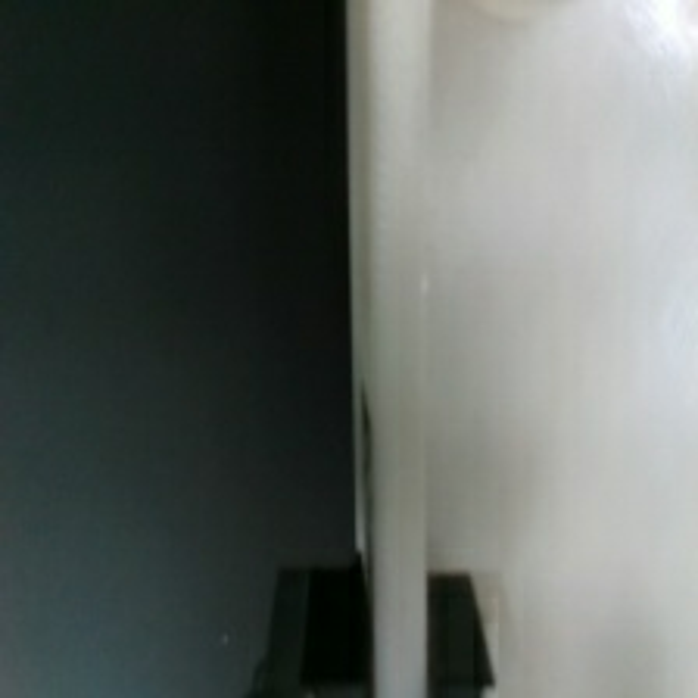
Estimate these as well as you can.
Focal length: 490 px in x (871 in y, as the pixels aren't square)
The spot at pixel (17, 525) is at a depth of 10.7 cm.
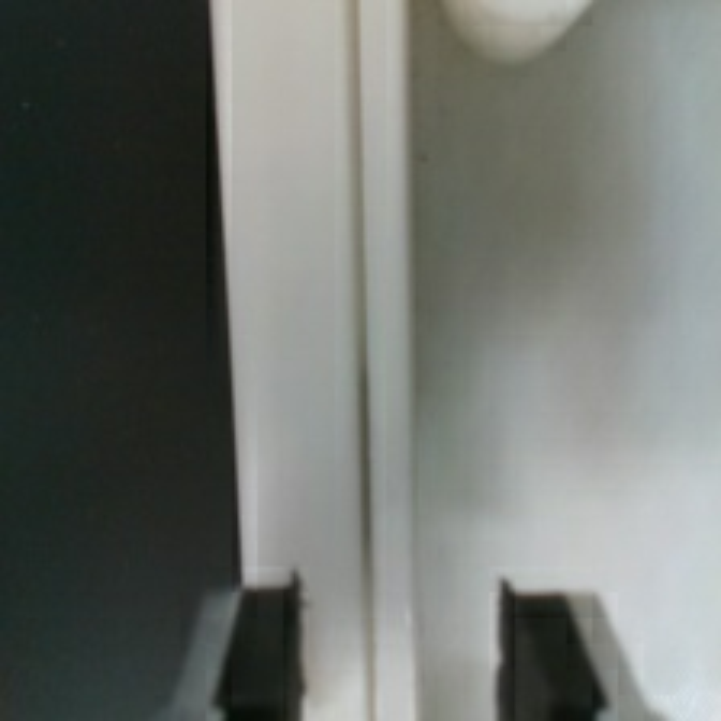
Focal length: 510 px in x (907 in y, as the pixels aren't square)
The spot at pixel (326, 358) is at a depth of 7.8 cm.
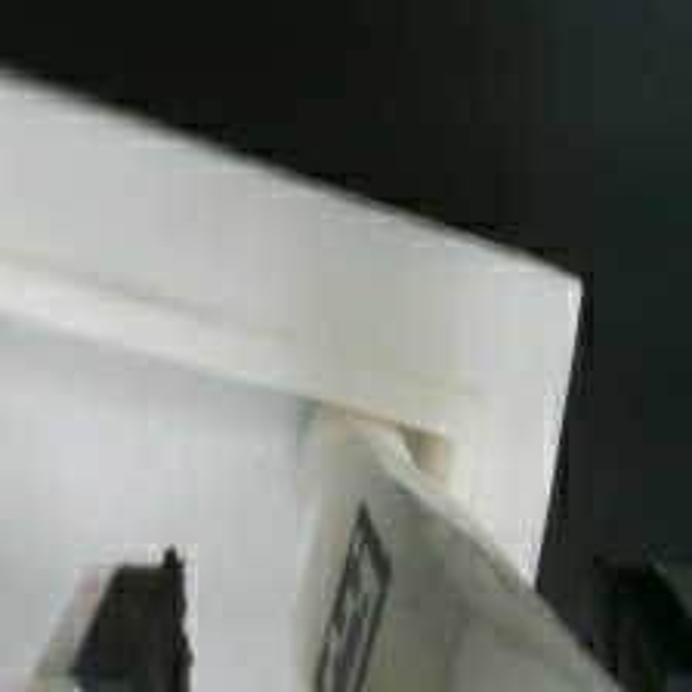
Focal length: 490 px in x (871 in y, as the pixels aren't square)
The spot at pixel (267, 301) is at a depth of 11.0 cm.
